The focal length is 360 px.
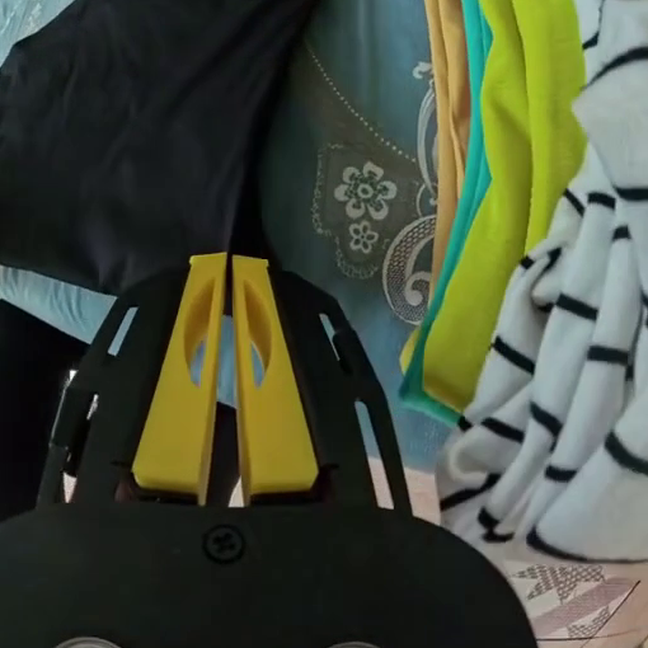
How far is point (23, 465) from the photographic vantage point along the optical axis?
1.220ft

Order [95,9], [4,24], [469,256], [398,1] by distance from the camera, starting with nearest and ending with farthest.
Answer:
[469,256] → [398,1] → [95,9] → [4,24]

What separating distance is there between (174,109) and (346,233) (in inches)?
7.37

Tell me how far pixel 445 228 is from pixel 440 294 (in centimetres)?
7.8

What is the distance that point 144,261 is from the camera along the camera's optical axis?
26.7cm

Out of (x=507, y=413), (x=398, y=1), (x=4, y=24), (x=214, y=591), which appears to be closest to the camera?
(x=214, y=591)

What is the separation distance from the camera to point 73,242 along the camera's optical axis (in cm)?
28.4

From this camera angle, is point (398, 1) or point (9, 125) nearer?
point (398, 1)

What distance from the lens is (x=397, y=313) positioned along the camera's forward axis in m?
0.23

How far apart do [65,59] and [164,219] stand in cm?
28.4

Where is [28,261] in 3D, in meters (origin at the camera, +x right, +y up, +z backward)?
(-0.322, 0.061, -0.298)

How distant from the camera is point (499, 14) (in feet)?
0.33

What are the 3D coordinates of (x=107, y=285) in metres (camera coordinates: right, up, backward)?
(-0.195, 0.032, -0.282)

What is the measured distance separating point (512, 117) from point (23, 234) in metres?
0.44

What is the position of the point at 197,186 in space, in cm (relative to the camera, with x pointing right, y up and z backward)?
(-9.8, 10.9, -25.5)

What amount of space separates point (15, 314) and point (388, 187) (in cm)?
50.4

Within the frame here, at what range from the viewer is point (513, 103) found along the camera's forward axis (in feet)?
0.35

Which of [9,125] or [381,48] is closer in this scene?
[381,48]

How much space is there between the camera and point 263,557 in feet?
0.16

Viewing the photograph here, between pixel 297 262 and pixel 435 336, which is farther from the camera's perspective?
pixel 297 262

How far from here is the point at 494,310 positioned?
10.9 centimetres

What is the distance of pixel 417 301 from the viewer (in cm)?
23.1

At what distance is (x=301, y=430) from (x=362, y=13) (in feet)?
0.99
